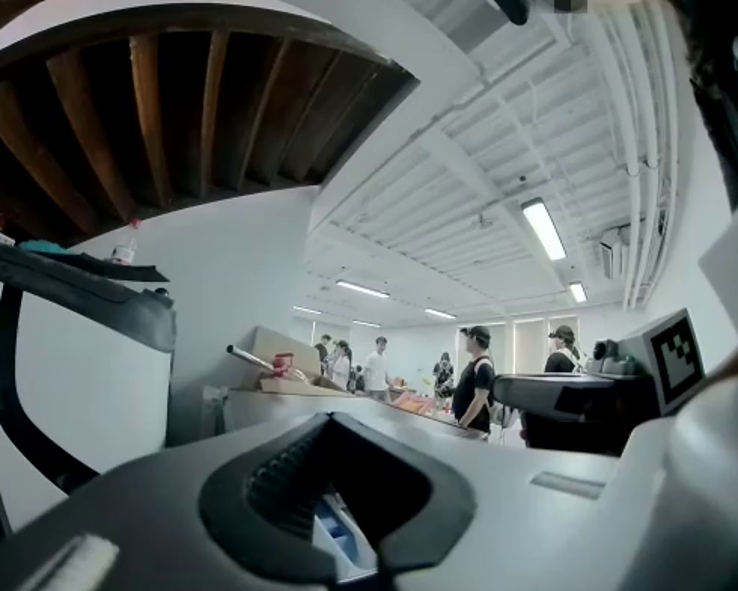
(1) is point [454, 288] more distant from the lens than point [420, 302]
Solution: no
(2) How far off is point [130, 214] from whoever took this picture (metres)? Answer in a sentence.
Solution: The camera is separated from point [130, 214] by 0.96m.
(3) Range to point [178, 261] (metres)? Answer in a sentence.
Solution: The depth of point [178, 261] is 1.23m.
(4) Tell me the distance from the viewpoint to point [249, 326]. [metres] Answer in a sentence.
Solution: Relative to the camera, point [249, 326] sits at a depth of 1.53m.
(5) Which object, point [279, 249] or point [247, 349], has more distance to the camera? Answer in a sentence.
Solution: In terms of distance to the camera, between point [279, 249] and point [247, 349] the larger belongs to point [279, 249].
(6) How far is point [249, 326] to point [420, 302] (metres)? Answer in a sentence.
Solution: From point [249, 326] to point [420, 302] it is 4.86m.
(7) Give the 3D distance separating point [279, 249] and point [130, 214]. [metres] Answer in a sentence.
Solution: The Euclidean distance from point [279, 249] to point [130, 214] measures 1.14m.
